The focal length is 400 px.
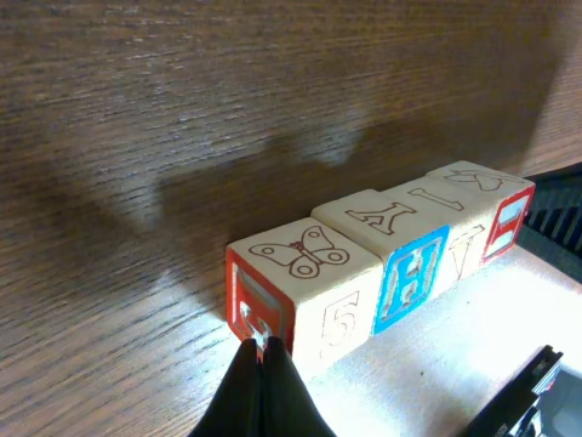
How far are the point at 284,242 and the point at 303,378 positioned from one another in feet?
0.113

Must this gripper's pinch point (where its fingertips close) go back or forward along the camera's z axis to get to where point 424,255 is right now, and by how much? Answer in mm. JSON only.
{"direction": "forward", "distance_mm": 19}

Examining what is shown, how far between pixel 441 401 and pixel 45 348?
0.316 m

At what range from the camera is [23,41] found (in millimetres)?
59

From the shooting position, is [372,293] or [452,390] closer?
[372,293]

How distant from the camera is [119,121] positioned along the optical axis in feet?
0.242

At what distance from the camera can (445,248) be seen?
0.121 meters

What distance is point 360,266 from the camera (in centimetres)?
9.8

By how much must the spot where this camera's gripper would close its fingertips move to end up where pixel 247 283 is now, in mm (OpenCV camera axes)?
(-4, -18, 4)

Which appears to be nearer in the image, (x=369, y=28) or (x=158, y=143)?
(x=158, y=143)

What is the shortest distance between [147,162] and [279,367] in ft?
0.163

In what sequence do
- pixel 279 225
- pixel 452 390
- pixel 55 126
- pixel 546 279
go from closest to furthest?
pixel 55 126, pixel 279 225, pixel 452 390, pixel 546 279

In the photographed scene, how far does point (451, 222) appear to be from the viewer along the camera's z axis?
119 millimetres

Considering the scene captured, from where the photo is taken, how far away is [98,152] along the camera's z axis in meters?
0.073

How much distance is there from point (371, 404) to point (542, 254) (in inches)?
4.62

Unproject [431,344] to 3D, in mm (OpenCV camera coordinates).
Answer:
(85, 77, 245)

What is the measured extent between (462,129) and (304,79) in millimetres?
90

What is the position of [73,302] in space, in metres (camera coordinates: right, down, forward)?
(-0.047, 0.018, 0.082)

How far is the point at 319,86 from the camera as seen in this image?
0.340 feet

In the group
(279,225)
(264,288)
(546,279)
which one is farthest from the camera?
(546,279)

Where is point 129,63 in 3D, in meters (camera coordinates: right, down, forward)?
(-0.030, -0.029, 0.071)

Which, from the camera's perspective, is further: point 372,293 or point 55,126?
point 372,293

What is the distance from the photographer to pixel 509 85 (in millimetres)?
173

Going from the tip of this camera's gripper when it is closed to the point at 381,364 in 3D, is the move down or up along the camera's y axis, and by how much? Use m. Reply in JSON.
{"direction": "down", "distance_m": 0.042}

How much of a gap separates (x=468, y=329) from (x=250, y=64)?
0.863 feet

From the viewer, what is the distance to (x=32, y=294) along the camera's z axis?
0.076m

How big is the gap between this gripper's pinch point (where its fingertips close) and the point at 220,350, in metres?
0.029
